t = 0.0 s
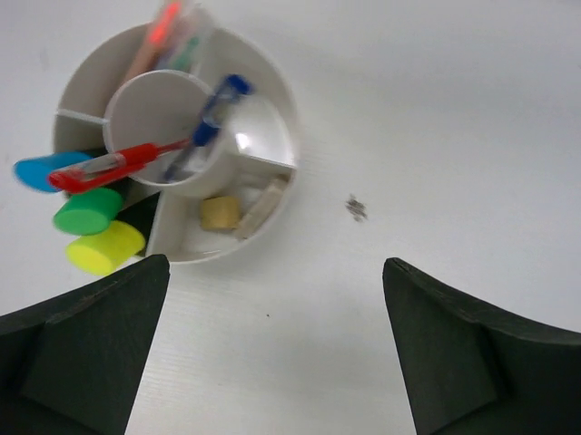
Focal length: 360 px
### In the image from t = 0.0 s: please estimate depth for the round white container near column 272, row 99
23.4 cm

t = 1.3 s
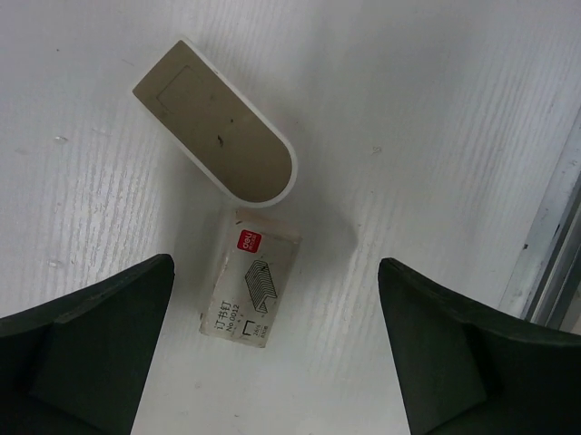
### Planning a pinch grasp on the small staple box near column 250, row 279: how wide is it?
2.8 cm

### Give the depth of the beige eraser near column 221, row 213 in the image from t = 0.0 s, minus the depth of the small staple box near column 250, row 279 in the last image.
9.8 cm

